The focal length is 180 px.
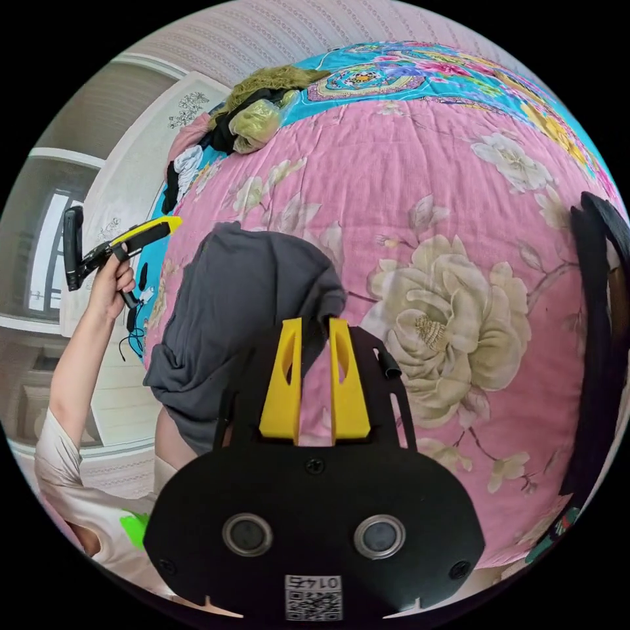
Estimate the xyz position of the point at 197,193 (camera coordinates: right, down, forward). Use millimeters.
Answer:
(-326, -349, 373)

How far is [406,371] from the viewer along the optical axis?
142mm

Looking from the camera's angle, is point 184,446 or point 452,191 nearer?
point 452,191

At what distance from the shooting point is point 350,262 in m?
0.176

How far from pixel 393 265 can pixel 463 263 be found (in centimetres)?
6.4

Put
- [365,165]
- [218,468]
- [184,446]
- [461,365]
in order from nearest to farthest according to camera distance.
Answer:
[218,468]
[461,365]
[365,165]
[184,446]

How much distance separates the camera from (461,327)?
120 millimetres

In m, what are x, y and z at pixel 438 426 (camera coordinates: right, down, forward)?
(0.103, 0.089, 0.118)

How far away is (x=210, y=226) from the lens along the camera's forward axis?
11.66 inches

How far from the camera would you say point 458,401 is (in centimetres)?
11.4

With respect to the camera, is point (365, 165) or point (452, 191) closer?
point (452, 191)

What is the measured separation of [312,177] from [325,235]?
90 mm

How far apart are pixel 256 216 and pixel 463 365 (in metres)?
0.303

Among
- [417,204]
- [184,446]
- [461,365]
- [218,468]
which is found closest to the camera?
[218,468]

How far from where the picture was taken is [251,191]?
24.7 centimetres

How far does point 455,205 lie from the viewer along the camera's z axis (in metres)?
0.119

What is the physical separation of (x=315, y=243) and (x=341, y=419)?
0.598 feet

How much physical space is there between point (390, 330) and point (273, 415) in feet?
0.412

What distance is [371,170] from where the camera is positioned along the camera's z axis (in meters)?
0.157

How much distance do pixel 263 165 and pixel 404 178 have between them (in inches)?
9.67

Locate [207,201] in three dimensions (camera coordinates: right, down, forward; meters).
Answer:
(-0.250, -0.272, 0.326)

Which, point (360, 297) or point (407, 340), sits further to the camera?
point (360, 297)

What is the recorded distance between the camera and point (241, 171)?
278mm
